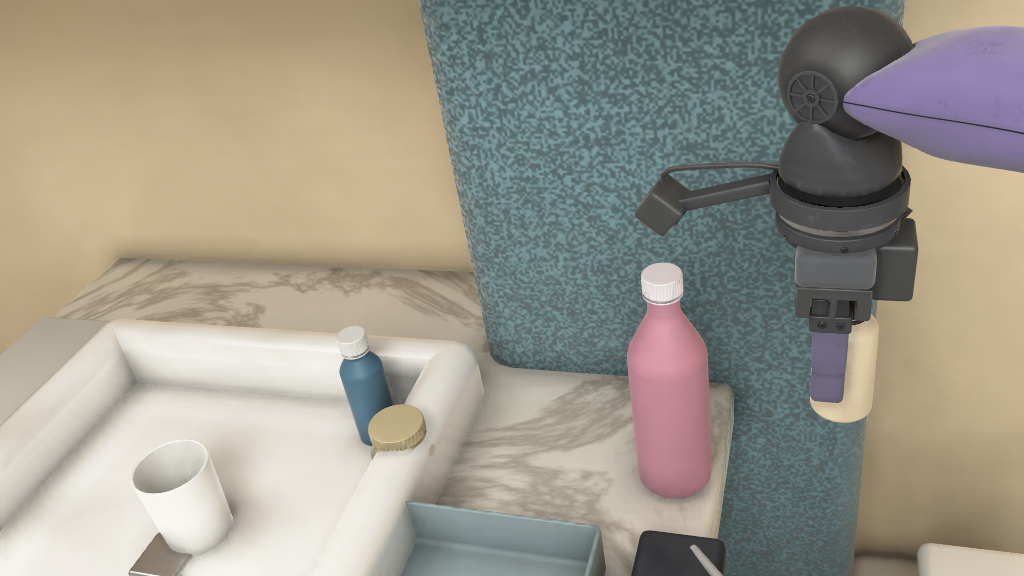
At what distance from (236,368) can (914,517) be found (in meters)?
0.873

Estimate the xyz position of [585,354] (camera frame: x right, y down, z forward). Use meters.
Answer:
(0.077, 0.069, 0.957)

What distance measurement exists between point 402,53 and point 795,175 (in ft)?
2.126

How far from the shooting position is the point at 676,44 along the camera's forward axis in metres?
0.741

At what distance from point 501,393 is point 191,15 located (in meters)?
0.570

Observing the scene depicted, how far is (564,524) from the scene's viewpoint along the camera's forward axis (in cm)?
74.3

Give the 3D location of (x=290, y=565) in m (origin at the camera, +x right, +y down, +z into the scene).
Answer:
(-0.194, 0.244, 0.806)

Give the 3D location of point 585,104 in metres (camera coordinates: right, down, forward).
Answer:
(0.064, -0.159, 0.794)

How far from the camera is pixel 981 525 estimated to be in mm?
1172

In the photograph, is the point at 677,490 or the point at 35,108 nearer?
the point at 677,490

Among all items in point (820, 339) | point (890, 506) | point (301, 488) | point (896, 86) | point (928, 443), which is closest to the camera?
point (896, 86)

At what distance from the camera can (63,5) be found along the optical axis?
1.113 m

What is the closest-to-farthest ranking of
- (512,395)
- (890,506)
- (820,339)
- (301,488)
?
(820,339) < (301,488) < (512,395) < (890,506)

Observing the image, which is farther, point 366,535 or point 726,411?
point 726,411

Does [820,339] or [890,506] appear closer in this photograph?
[820,339]

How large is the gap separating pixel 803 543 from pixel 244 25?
0.864m

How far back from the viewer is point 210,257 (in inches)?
50.77

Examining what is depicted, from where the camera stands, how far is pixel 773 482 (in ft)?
3.233

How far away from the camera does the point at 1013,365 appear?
102.7cm

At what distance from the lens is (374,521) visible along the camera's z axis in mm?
754

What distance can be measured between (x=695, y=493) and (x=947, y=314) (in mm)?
408

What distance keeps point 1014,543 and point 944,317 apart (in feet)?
1.217

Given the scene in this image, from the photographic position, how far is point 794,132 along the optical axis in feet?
1.487
